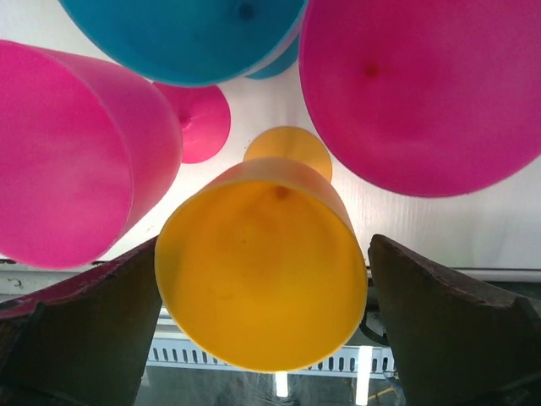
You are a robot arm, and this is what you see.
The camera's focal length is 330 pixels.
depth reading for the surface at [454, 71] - 6 in
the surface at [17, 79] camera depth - 5 in
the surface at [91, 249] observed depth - 5 in
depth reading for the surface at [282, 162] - 6 in
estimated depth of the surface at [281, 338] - 6 in
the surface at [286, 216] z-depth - 8 in
